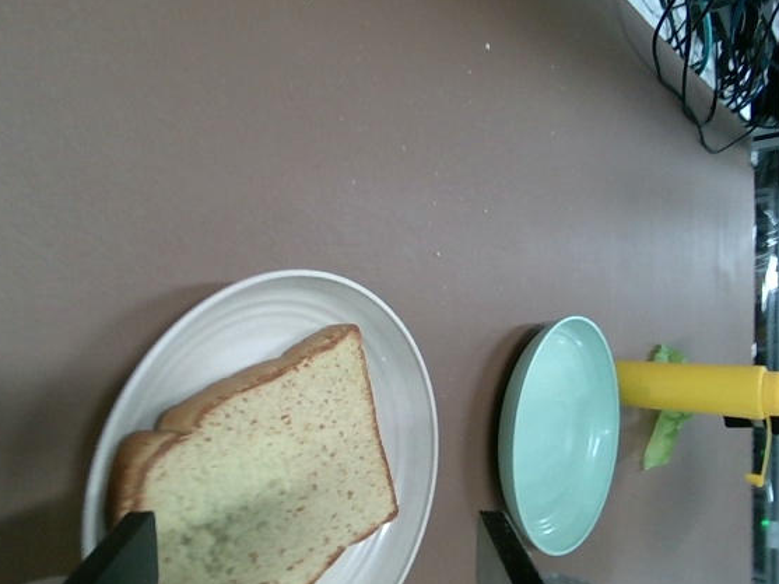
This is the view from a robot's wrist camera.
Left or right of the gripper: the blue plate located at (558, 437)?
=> Right.
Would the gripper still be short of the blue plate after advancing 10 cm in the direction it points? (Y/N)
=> Y.
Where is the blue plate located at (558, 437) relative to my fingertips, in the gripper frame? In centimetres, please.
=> Right by 19.6 cm, down by 7.5 cm, forward by 32.0 cm.
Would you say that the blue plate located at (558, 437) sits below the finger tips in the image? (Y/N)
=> N.
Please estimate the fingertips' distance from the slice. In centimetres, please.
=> 9.1 cm.
